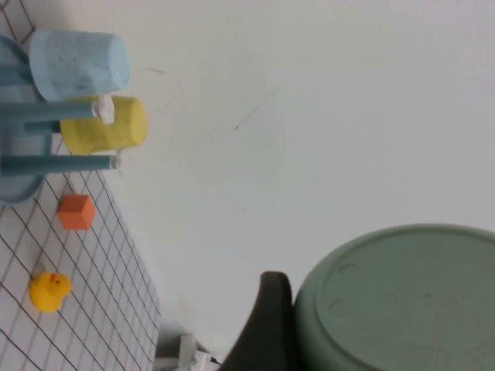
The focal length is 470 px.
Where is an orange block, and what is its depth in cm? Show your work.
Location: (76, 211)
Endpoints: (56, 212), (94, 212)
Size in pixels = 94 - 56 = 38 px
True size ≈ 5.2 cm
Distance from the camera = focal length * true size / size in pixels = 470 * 5.2 / 38 = 64.3 cm
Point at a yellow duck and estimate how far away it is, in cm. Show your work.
Location: (50, 291)
Endpoints: (47, 312), (51, 273)
Size in pixels = sqrt((51 - 47)^2 + (312 - 273)^2) = 39 px
True size ≈ 4.8 cm
Distance from the camera = focal length * true size / size in pixels = 470 * 4.8 / 39 = 57.8 cm
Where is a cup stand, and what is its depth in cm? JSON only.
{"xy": [11, 189], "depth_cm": 55.1}
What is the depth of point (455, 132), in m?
0.71
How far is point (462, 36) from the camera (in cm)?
61.9
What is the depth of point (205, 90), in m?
0.70
